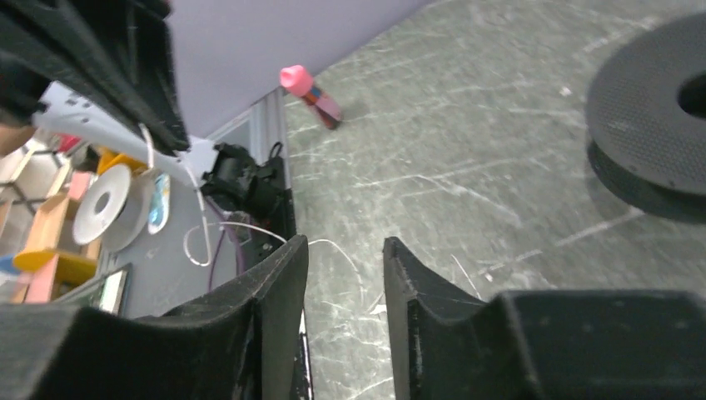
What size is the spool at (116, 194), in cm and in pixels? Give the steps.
Physical size ~ 21.1 cm
Opposite edges: (104, 248), (123, 165)
Size in the image = sqrt((123 - 104)**2 + (248 - 165)**2) = 85 px
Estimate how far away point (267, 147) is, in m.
0.722
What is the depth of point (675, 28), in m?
0.356
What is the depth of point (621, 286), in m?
0.346
